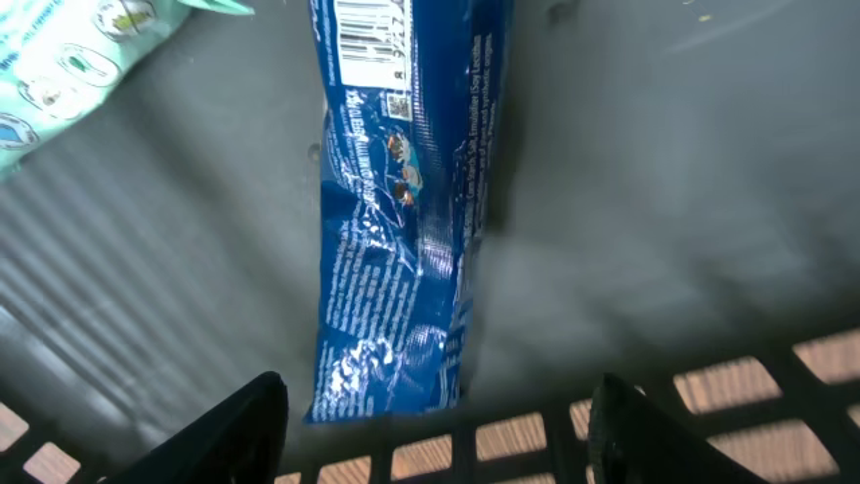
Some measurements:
Which is nearer to the fingertips of the gripper, the blue packet at (413, 53) or the food packet at (73, 41)? Use a full sentence. Between the blue packet at (413, 53) and the food packet at (73, 41), the end effector is closest to the blue packet.
